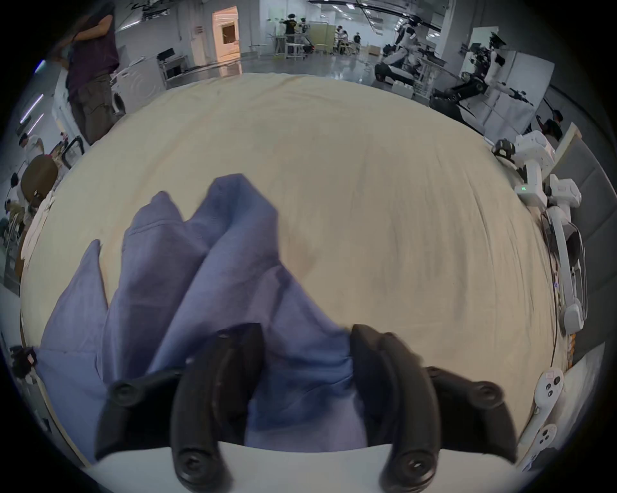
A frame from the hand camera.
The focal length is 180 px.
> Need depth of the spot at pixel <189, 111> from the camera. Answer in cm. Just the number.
23.1
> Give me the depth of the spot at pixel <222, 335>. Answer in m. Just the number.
0.078
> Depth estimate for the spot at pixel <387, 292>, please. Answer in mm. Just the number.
108
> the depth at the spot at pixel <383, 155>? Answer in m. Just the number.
0.174
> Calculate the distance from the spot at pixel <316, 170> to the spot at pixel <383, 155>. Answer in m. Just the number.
0.085
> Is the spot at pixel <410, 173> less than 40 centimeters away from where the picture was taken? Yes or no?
Yes.
